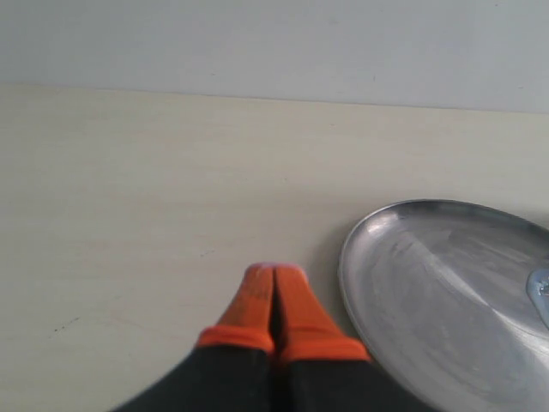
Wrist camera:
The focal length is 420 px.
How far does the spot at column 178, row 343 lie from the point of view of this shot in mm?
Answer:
Roughly 302mm from the viewpoint.
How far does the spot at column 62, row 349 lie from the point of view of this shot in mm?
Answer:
Roughly 292mm from the viewpoint.
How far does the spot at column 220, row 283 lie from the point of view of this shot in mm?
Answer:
Roughly 348mm from the viewpoint.
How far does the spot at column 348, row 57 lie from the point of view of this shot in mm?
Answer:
Roughly 635mm from the viewpoint.
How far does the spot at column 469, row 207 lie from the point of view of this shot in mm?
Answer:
Roughly 439mm from the viewpoint.
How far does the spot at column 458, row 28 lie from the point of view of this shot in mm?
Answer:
Roughly 619mm from the viewpoint.
